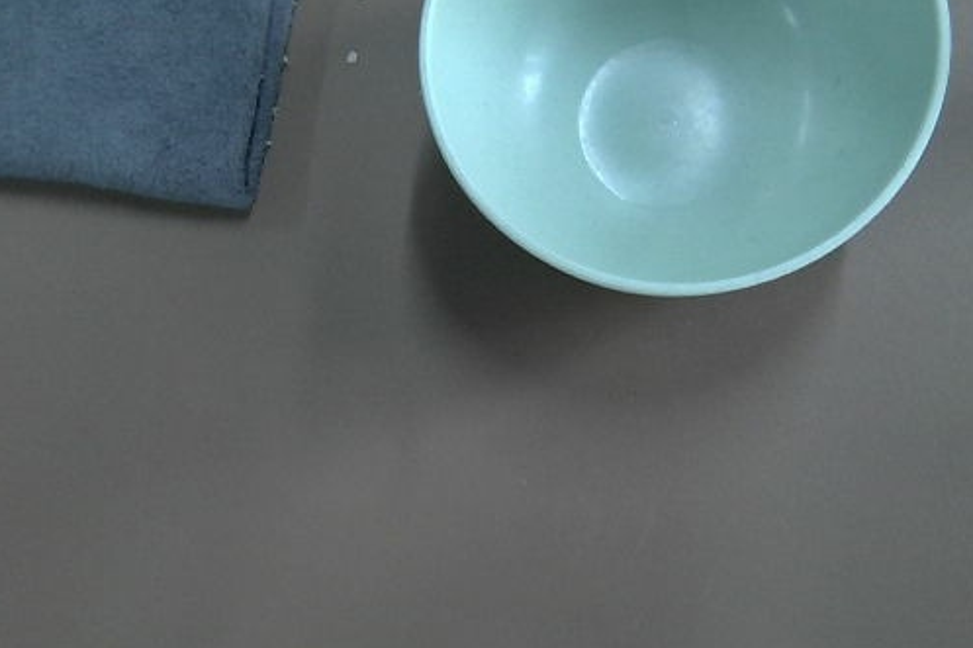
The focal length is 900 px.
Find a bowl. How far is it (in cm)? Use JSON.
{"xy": [678, 104], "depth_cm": 28.4}
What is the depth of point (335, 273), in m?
0.29
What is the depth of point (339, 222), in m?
0.30
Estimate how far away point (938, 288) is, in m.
0.28
